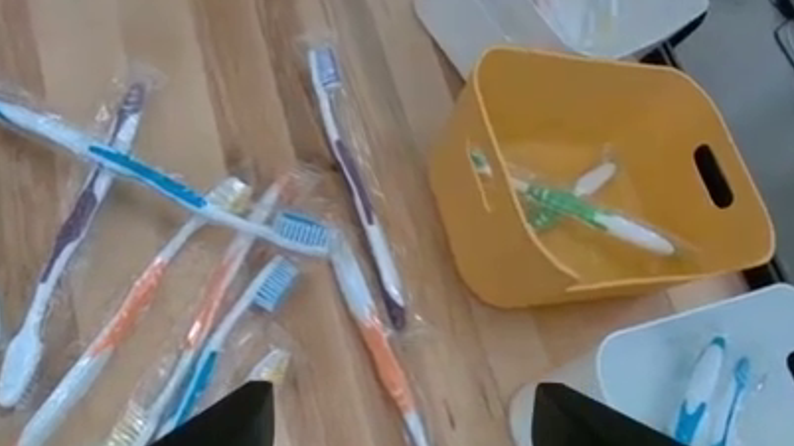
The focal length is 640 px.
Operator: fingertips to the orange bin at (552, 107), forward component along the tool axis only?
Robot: 34 centimeters
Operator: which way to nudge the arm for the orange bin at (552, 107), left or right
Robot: Right
